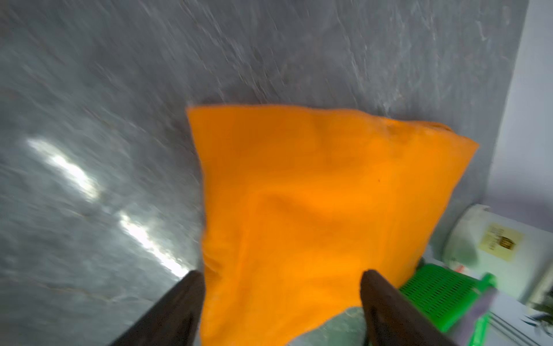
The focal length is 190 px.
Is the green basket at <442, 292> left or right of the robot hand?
right
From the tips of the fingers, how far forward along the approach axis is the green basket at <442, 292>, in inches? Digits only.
4.7
